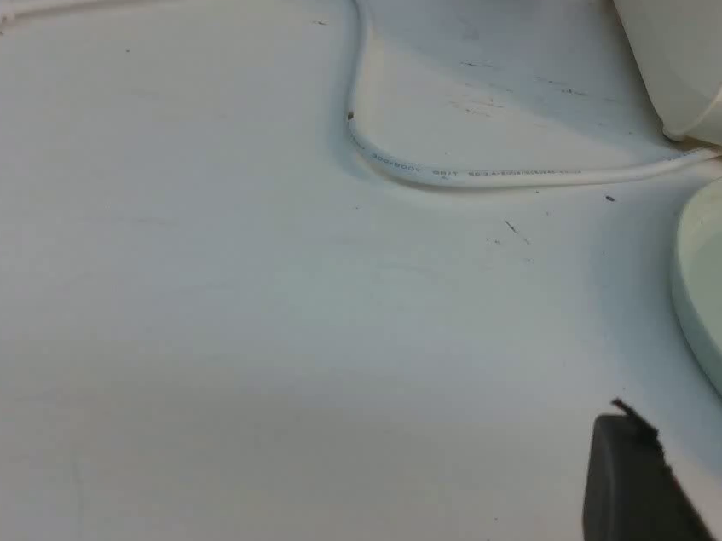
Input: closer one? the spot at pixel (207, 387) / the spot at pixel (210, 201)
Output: The spot at pixel (207, 387)
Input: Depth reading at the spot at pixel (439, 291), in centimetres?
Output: 27.0 centimeters
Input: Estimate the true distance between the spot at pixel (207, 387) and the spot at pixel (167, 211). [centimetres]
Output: 7.1 centimeters
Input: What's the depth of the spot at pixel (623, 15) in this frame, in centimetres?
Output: 45.8 centimeters
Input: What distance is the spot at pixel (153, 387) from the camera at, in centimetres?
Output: 21.5 centimeters
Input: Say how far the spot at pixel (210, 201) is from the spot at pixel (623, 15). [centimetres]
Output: 31.1 centimeters
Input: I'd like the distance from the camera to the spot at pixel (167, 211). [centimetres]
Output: 26.2 centimeters
